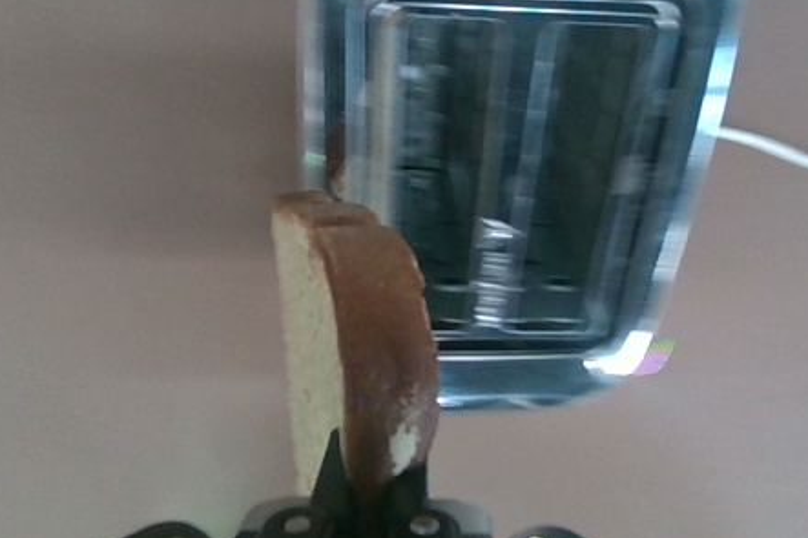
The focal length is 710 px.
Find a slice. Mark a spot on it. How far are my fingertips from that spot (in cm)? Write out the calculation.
Where the fingertips would meet: at (383, 473), depth ≈ 16.4 cm
Slice: at (360, 343), depth ≈ 13.9 cm
Ahead = object depth - fingertip depth = 13.9 - 16.4 = -2.5 cm
Right of the fingertips ≈ -0.3 cm
Down from the fingertips ≈ -3.5 cm
Distance = √(ahead² + right² + down²) = √((-2.5)² + (-0.3)² + (-3.5)²) = 4.3 cm
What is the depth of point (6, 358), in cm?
53.1
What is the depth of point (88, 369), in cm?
54.2
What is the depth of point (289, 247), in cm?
17.5
